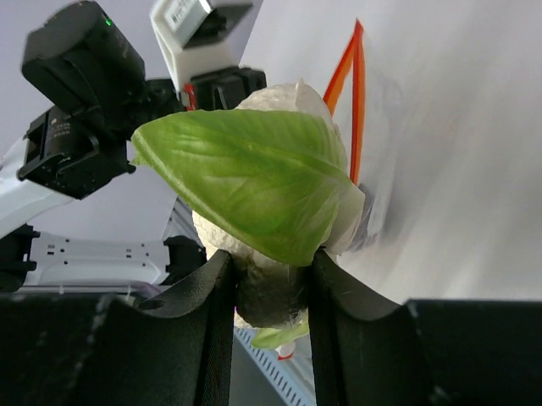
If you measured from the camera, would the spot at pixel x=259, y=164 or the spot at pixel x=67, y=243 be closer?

the spot at pixel x=259, y=164

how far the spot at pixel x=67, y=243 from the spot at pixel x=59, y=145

24.6 cm

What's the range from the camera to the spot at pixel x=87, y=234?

79.8 cm

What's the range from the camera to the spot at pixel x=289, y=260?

11.1 cm

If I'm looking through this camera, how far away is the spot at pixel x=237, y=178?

9.9 cm

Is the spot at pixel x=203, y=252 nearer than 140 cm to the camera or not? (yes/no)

yes

